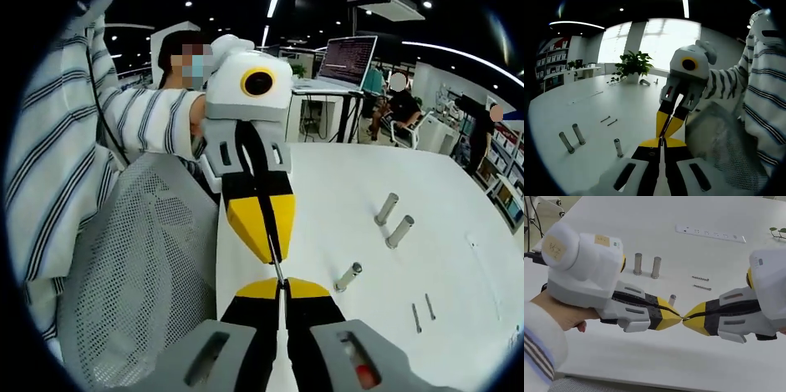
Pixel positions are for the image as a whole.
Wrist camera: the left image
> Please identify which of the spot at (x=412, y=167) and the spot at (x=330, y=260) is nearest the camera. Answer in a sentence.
Comparing the spot at (x=412, y=167) and the spot at (x=330, y=260), the smaller distance from the camera belongs to the spot at (x=330, y=260).
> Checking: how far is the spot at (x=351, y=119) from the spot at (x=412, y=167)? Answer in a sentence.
Going straight from the spot at (x=351, y=119) to the spot at (x=412, y=167) covers 160.4cm.
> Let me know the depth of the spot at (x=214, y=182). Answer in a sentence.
The z-distance from the camera to the spot at (x=214, y=182) is 12.8cm.
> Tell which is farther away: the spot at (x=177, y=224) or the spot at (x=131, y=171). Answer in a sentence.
Of the pair the spot at (x=177, y=224) and the spot at (x=131, y=171), the one farther out is the spot at (x=177, y=224).
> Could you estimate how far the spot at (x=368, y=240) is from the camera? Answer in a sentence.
From the look of it, the spot at (x=368, y=240) is 25.4cm from the camera.
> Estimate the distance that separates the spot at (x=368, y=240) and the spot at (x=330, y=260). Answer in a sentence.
The segment joining the spot at (x=368, y=240) and the spot at (x=330, y=260) has a length of 8.4cm.
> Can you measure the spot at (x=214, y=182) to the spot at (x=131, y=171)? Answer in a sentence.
The spot at (x=214, y=182) and the spot at (x=131, y=171) sit about 16.3cm from each other.
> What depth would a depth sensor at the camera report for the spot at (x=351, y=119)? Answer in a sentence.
The camera sees the spot at (x=351, y=119) at a depth of 172.7cm.
